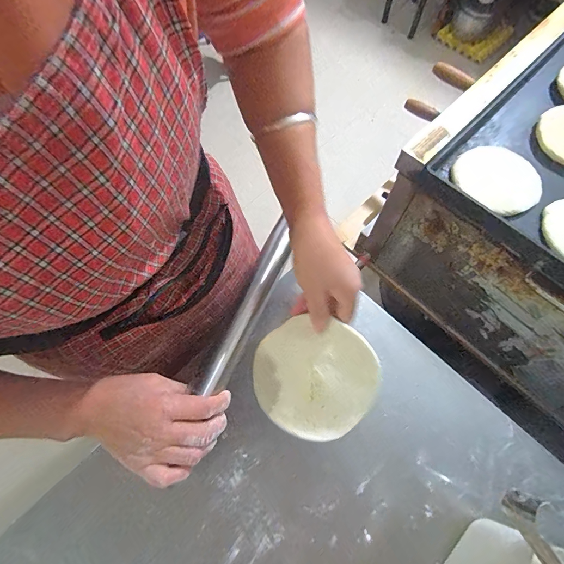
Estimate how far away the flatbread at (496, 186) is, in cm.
52.1
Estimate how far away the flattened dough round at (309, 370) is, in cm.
37.8
